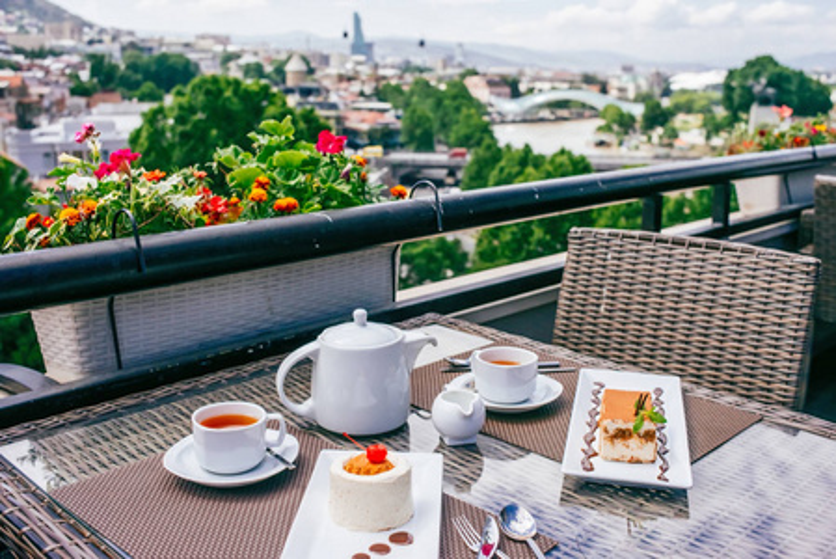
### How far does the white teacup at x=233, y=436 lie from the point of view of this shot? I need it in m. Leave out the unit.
1.38

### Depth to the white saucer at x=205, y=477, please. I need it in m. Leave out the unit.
1.38

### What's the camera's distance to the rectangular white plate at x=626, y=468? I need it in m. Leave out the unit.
1.44

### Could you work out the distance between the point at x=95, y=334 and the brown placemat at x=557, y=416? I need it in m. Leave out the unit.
0.69

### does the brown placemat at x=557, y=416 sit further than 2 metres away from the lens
Nope

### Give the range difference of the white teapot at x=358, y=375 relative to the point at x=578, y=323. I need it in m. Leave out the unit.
-0.71

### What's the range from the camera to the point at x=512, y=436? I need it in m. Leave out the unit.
1.54

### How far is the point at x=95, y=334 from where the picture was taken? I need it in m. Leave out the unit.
1.80

